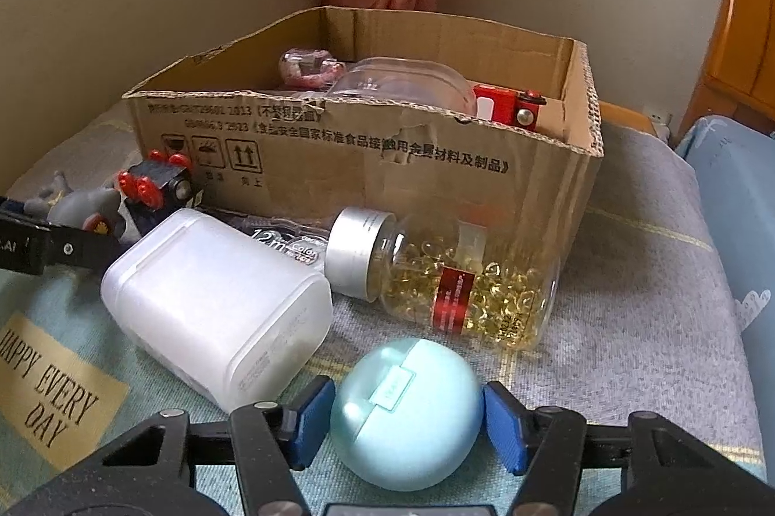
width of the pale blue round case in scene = 4.6 centimeters
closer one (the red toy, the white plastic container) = the white plastic container
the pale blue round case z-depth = 12.7 centimeters
